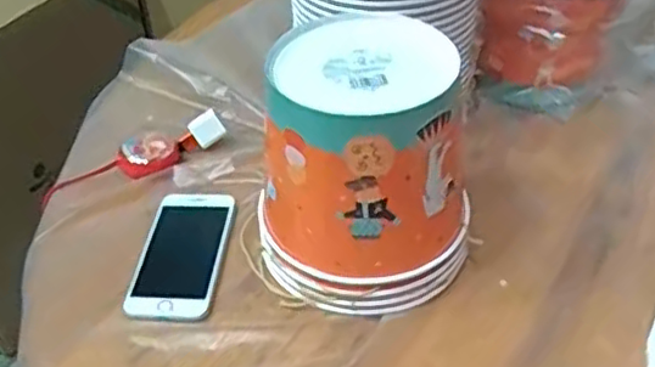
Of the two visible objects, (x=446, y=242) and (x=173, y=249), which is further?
(x=173, y=249)

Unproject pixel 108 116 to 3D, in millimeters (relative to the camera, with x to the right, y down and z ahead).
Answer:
(-225, -69, 756)

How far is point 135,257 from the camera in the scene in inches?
23.33

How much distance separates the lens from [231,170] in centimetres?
67.6

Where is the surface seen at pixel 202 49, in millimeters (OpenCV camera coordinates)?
(-135, -145, 796)

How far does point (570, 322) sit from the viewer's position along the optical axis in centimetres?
53.8

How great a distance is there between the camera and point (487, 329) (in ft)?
1.762

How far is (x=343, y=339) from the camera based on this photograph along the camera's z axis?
1.740 feet

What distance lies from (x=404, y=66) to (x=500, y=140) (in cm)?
22.0

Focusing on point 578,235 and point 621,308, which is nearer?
point 621,308

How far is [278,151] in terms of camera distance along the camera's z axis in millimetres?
498

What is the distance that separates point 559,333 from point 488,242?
9.4cm

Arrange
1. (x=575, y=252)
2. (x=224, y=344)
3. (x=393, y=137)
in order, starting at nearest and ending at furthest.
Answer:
(x=393, y=137), (x=224, y=344), (x=575, y=252)

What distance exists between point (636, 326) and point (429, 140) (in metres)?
0.213

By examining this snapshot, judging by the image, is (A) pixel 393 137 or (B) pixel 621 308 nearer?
(A) pixel 393 137

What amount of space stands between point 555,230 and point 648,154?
0.450 feet

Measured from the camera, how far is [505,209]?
2.023 ft

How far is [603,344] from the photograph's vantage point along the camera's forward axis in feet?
1.724

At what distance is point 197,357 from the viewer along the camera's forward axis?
516 mm

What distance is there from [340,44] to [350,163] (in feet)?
0.339

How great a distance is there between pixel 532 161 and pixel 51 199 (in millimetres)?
431

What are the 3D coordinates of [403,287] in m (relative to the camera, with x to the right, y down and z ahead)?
(0.056, 0.076, 0.539)

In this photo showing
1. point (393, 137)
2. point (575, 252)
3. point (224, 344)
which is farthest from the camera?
point (575, 252)
